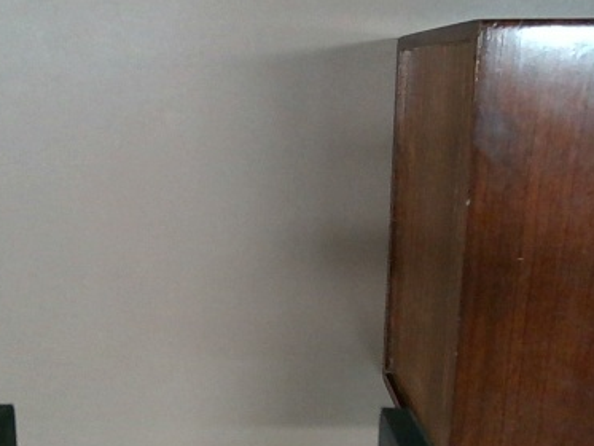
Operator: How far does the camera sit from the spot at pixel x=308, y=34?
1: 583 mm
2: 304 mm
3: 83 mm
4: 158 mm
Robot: 1
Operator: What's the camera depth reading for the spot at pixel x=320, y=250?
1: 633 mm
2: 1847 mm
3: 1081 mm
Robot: 1
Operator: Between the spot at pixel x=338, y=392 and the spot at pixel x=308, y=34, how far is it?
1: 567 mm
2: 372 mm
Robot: 2
